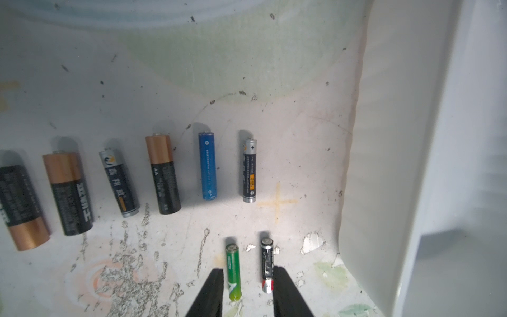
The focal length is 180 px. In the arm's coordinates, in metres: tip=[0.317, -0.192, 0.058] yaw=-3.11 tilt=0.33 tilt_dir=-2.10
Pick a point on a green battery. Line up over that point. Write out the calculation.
Green battery: pixel (231, 249)
Where the gripper would land: (239, 222)
Gap right in the picture ≈ -0.008 m
Gap up in the picture ≈ -0.017 m
Picture right, in the arm's axes = (cos(yaw), sin(yaw)) = (cos(-3.11), sin(-3.11)) = (-1.000, -0.032)
Picture up, in the arm's axes = (-sin(yaw), cos(yaw)) = (0.032, -1.000)
Move = gap right × picture right + gap up × picture up = -0.008 × (-1.000, -0.032) + (-0.017) × (0.032, -1.000) = (0.007, 0.017) m
New position = tip + move = (0.317, -0.192) + (0.007, 0.017) = (0.324, -0.175) m
Distance to move = √(0.007² + 0.017²) = 0.018 m
Lined up before the move (within 0.02 m)? 0.018 < 0.02, so yes
